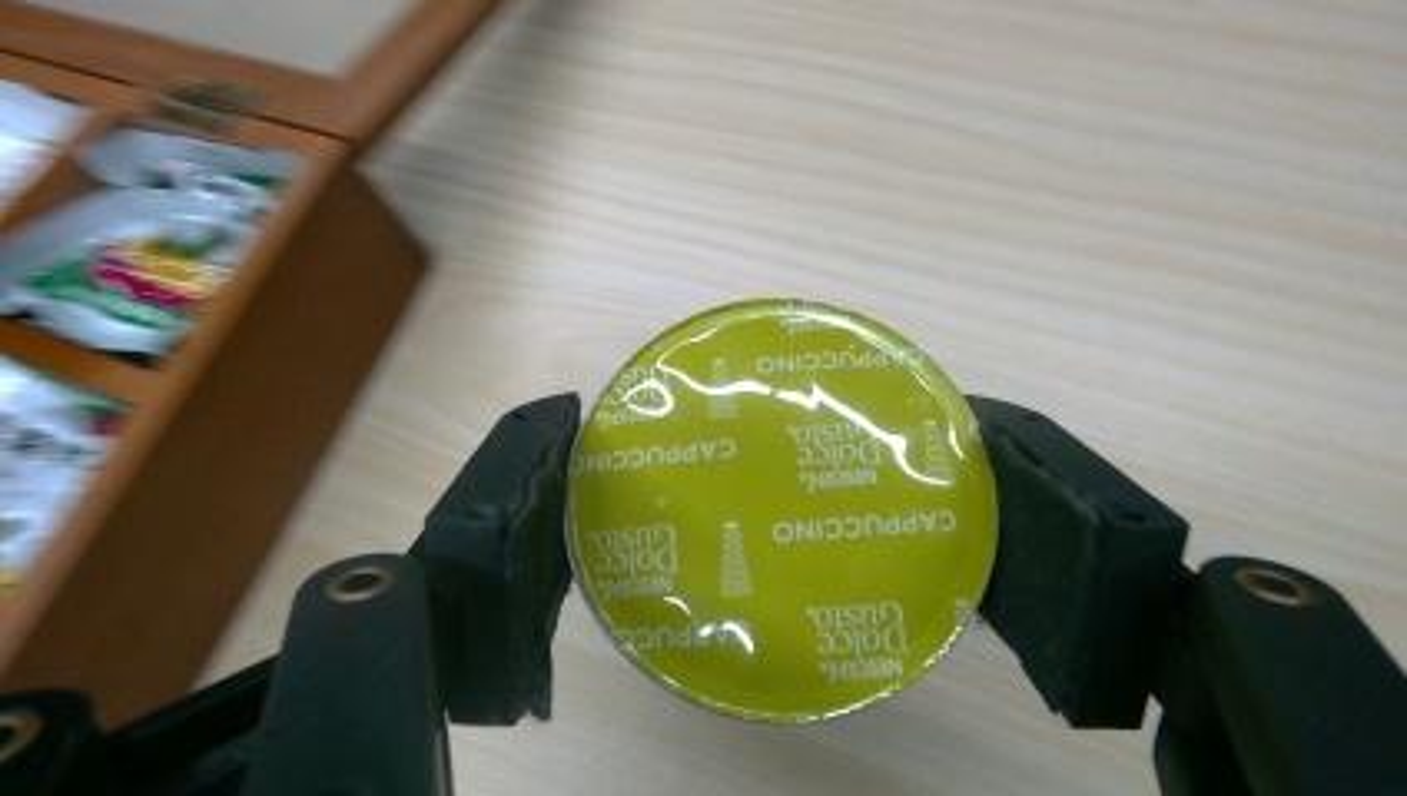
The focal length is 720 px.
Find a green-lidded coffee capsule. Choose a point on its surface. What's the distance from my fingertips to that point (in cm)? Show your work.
Where the fingertips would meet: pixel (759, 439), depth ≈ 11.2 cm
Green-lidded coffee capsule: pixel (784, 492), depth ≈ 7.8 cm
Ahead = object depth − fingertip depth = 7.8 − 11.2 = -3.4 cm
Right of the fingertips ≈ 0.0 cm
Down from the fingertips ≈ 0.4 cm
Total distance = √(ahead² + right² + down²) = √((-3.4)² + 0.0² + 0.4²) = 3.4 cm
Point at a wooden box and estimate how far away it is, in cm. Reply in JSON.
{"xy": [114, 615], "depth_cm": 14.2}
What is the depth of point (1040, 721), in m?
0.149
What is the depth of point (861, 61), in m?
0.221
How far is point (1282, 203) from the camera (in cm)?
18.8
